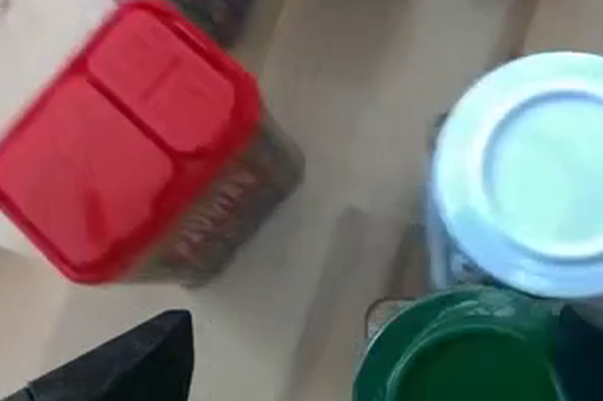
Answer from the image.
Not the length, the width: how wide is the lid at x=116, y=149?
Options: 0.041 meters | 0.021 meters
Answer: 0.041 meters
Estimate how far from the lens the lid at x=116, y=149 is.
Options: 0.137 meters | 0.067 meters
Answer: 0.137 meters
